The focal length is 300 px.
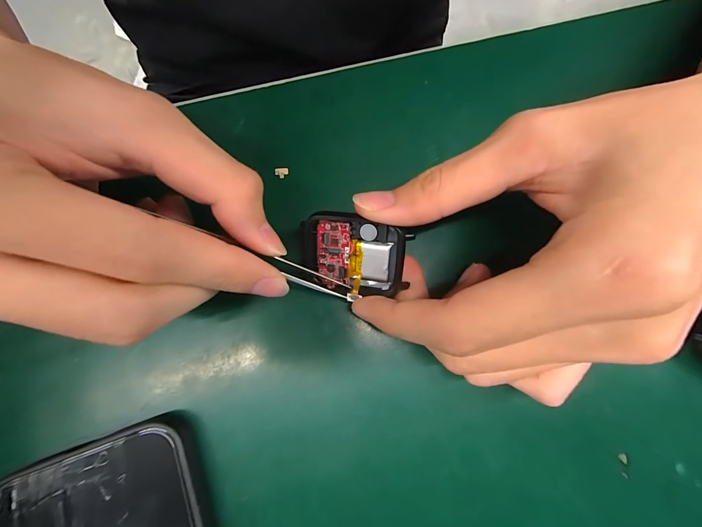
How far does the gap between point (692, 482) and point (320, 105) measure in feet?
0.827

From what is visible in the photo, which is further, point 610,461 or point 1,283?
point 610,461

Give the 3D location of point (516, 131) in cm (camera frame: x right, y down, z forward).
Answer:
(5.6, -4.5, 10.2)

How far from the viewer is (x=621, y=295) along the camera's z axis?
70 mm

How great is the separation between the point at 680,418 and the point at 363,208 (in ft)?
0.581

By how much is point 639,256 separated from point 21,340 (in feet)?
0.855

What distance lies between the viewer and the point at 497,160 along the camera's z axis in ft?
0.341

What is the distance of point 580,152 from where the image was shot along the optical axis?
9.5cm

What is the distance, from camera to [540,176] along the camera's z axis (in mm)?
101

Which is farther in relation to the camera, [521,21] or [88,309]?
[521,21]

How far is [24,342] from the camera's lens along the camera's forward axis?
16.0cm

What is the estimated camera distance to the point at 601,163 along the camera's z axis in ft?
0.297

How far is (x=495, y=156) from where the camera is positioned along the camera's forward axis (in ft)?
0.340

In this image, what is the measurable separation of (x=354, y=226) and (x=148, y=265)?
73 mm

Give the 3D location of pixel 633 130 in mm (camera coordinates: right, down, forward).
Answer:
(86, -40, 91)

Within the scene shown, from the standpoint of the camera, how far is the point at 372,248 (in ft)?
0.420

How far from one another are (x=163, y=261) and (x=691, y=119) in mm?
161

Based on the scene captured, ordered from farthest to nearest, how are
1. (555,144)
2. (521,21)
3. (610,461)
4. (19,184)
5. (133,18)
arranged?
1. (521,21)
2. (133,18)
3. (610,461)
4. (555,144)
5. (19,184)

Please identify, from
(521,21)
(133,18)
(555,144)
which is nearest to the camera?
(555,144)

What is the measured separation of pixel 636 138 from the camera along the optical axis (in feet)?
0.295

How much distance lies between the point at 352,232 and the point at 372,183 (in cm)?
5.1

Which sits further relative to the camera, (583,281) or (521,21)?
(521,21)

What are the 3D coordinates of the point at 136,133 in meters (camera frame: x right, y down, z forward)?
(-0.068, -0.041, 0.095)
